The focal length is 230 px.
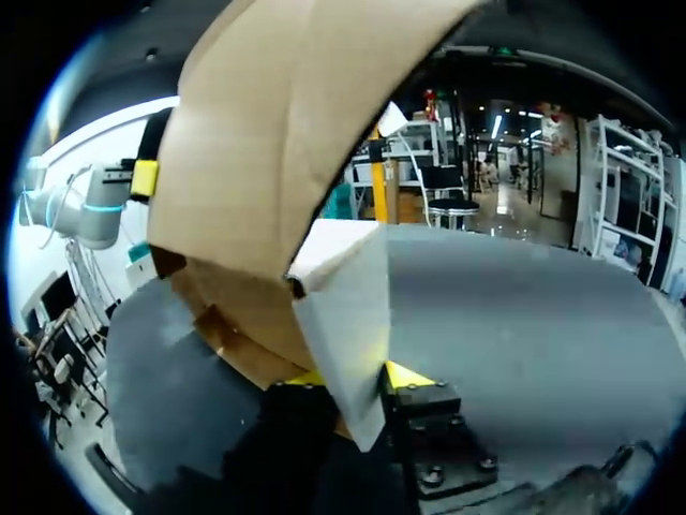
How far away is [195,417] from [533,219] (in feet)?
14.485

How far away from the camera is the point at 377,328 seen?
0.089 meters

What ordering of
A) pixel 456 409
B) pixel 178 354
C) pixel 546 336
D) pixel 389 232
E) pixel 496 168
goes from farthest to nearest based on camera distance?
pixel 496 168, pixel 389 232, pixel 178 354, pixel 546 336, pixel 456 409

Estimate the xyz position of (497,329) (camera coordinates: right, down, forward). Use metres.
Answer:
(0.146, 0.057, 0.199)

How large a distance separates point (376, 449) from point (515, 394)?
0.116 meters

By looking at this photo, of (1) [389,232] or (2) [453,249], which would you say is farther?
(1) [389,232]

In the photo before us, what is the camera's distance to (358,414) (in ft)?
0.282

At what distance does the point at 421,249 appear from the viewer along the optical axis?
1.351ft

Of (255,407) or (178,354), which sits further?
(178,354)

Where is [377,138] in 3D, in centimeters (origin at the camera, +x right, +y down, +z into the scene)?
(6.0, -42.9, 61.0)

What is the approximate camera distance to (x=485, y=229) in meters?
2.797

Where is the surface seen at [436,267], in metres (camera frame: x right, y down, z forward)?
(0.123, -0.012, 0.338)

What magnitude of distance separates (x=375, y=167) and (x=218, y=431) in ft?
2.392

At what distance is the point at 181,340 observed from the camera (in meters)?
0.229

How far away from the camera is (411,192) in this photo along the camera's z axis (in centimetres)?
247.6

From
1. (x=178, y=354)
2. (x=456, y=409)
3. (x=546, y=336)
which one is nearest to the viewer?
(x=456, y=409)

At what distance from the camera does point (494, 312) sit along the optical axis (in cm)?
22.3

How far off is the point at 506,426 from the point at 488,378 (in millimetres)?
49

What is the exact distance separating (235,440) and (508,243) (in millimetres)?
543

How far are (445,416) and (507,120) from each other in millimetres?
4993

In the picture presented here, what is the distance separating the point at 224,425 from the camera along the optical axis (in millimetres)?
131

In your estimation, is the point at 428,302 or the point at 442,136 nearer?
the point at 428,302

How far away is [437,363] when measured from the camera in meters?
0.178
